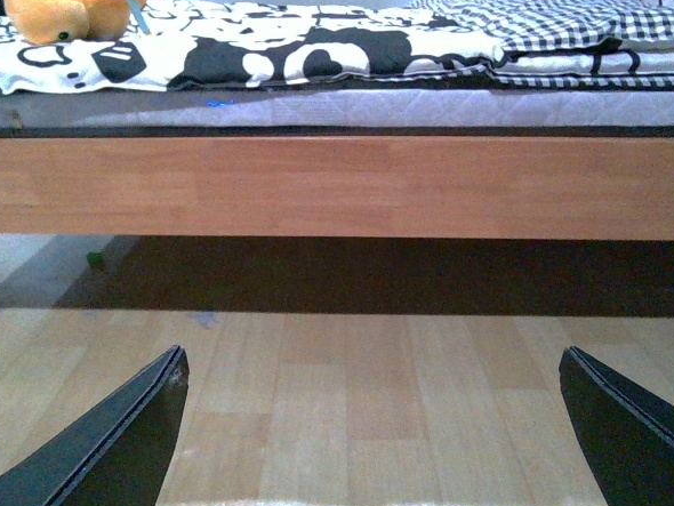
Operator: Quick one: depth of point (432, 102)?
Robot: 67.7 cm.
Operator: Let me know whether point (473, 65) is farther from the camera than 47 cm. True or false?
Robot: True.
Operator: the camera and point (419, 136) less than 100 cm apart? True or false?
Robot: True.
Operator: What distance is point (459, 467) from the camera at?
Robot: 64.8 cm.
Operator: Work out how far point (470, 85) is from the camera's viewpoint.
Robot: 68.2 cm.
